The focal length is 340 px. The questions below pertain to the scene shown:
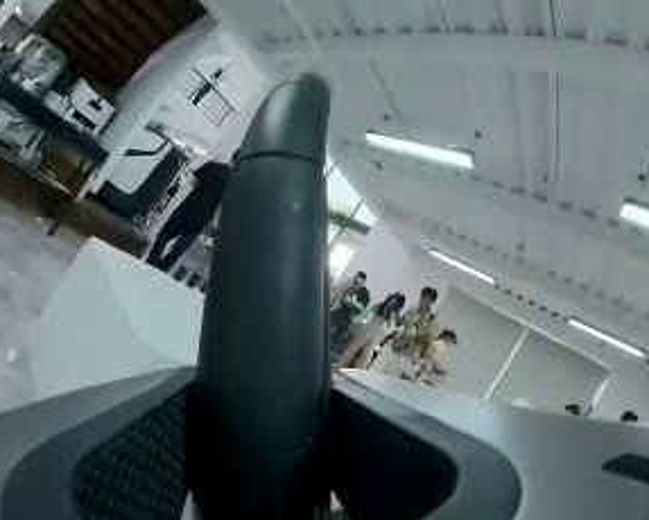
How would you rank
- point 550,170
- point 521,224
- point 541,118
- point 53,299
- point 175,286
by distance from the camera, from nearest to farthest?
1. point 53,299
2. point 175,286
3. point 541,118
4. point 550,170
5. point 521,224

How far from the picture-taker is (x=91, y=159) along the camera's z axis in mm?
2162

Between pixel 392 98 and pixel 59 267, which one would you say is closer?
pixel 59 267

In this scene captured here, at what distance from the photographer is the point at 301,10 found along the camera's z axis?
2568 mm

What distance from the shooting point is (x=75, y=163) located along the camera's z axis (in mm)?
2519

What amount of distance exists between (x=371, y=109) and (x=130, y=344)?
346.7 centimetres

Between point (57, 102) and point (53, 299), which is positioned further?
point (57, 102)

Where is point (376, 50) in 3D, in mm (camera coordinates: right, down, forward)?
(460, -1605, 2391)

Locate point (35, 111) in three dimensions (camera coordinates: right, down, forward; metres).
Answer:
(-2.004, -0.996, 1.713)

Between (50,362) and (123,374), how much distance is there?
0.49 meters

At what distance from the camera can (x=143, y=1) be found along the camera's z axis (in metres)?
2.78

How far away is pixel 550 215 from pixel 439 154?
1.35 m

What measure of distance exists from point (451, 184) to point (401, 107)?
111.4 cm

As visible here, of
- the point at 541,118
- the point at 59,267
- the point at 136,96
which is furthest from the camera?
the point at 136,96

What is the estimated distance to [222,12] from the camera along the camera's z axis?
271.4 cm

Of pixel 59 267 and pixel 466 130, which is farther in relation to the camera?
pixel 466 130

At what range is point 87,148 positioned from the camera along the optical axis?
2.09 m

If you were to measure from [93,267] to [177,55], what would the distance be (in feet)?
10.44

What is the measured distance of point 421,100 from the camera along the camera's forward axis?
2954 millimetres

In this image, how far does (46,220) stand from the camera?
2.37m

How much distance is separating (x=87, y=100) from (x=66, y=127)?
4.777 ft

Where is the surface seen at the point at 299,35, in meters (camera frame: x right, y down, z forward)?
(-0.177, -2.224, 2.955)

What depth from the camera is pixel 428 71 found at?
8.342 ft
